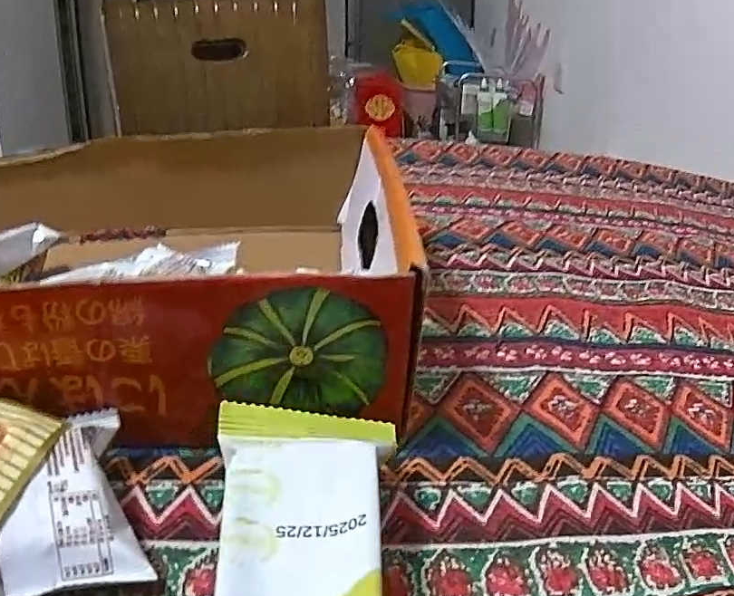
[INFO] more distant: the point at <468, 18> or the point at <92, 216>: the point at <468, 18>
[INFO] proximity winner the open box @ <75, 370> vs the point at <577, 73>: the open box @ <75, 370>
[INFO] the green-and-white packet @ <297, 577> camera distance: 14 cm
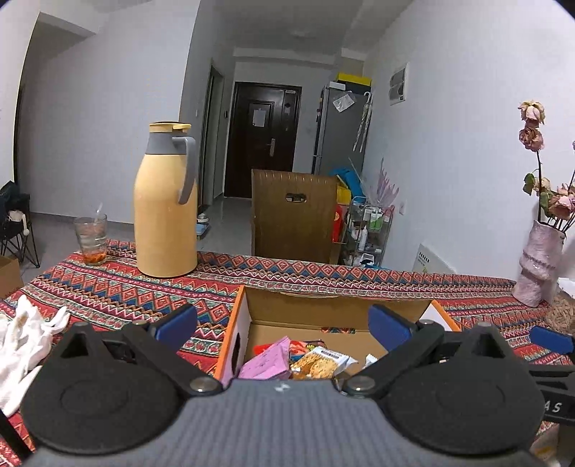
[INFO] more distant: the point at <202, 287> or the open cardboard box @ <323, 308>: the point at <202, 287>
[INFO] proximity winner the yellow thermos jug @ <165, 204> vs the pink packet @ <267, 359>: the pink packet
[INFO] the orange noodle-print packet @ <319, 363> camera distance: 29 cm
